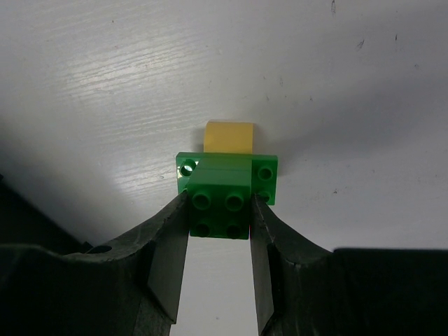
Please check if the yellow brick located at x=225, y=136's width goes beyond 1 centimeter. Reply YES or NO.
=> YES
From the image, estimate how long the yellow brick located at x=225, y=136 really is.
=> I'd say 3.2 centimeters.
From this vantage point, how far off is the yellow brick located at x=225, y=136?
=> Its depth is about 18.3 centimeters.
